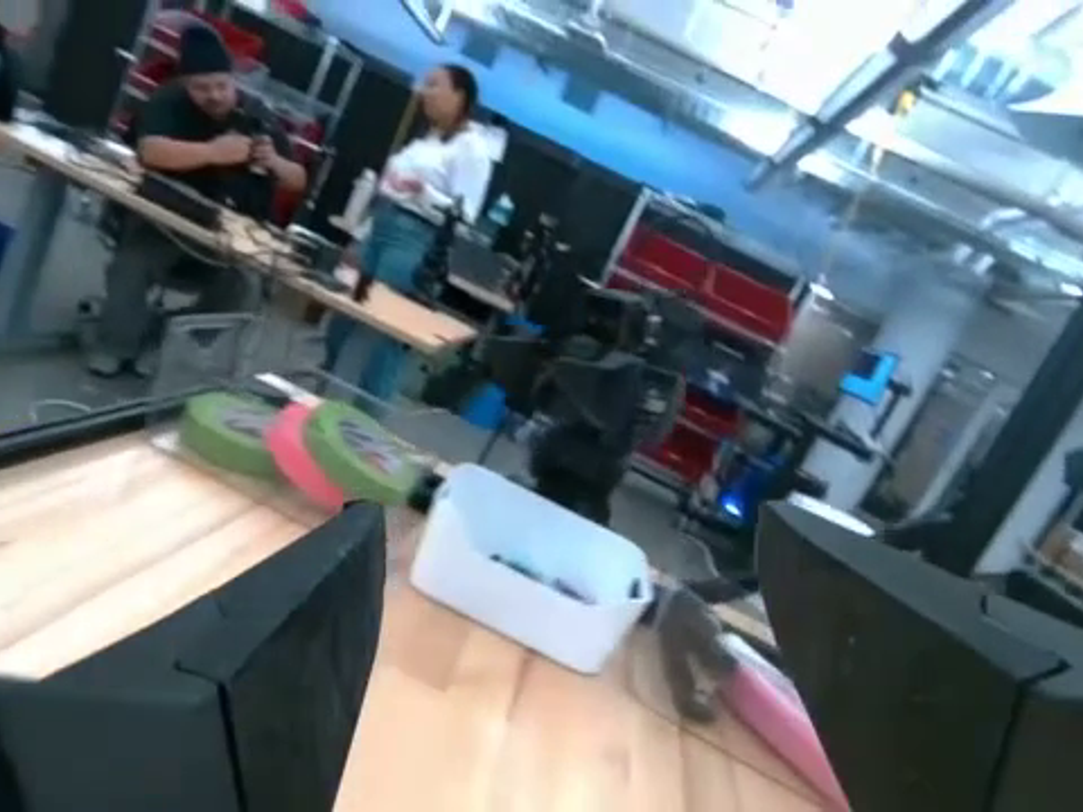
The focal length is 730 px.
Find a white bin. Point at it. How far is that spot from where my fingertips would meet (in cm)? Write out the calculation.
Where the fingertips would meet: at (579, 541), depth ≈ 11.0 cm
White bin: at (492, 519), depth ≈ 71.3 cm
Ahead = object depth - fingertip depth = 71.3 - 11.0 = 60.3 cm
Right of the fingertips ≈ -2.8 cm
Down from the fingertips ≈ 8.4 cm
Straight-line distance = √(ahead² + right² + down²) = √(60.3² + (-2.8)² + 8.4²) = 60.9 cm
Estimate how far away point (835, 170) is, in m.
4.470
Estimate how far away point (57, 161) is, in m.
2.102
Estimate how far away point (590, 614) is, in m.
0.586
